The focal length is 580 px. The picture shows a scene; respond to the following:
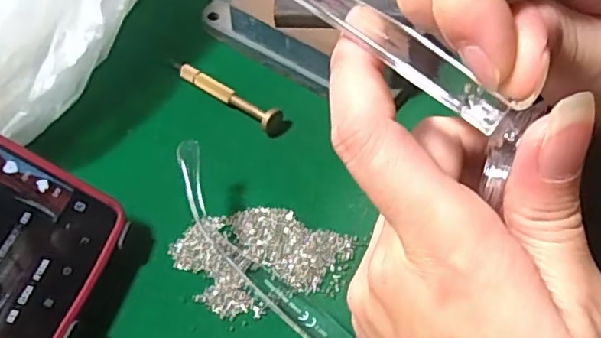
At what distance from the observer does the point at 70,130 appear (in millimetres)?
351

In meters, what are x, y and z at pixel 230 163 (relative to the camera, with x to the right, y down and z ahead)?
(-0.039, -0.003, 0.337)

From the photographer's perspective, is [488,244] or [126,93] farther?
[126,93]

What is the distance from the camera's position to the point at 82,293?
27.3cm

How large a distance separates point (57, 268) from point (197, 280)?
0.202 feet

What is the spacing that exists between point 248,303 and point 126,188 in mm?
99

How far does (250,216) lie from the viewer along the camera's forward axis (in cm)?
31.3

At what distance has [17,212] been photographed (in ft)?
0.89

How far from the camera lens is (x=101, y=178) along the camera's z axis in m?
0.33

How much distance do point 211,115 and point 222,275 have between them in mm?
109

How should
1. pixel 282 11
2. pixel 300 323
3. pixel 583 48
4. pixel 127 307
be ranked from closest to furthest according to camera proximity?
pixel 583 48 < pixel 300 323 < pixel 127 307 < pixel 282 11

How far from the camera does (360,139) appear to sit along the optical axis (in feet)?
0.47

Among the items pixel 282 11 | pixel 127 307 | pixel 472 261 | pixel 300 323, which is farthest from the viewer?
pixel 282 11

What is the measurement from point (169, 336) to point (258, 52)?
0.19 meters

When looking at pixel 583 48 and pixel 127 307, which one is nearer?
pixel 583 48

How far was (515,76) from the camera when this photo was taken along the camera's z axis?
136 mm

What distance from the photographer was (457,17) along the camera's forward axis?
135mm

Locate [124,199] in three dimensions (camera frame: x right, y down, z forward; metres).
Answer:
(-0.093, 0.017, 0.325)

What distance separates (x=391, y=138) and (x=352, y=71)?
0.071ft

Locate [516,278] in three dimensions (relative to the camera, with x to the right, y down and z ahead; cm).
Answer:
(5.1, 2.6, 13.2)

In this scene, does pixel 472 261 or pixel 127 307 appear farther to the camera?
pixel 127 307

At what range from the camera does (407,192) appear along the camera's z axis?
139mm

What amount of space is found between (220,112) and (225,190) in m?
0.06
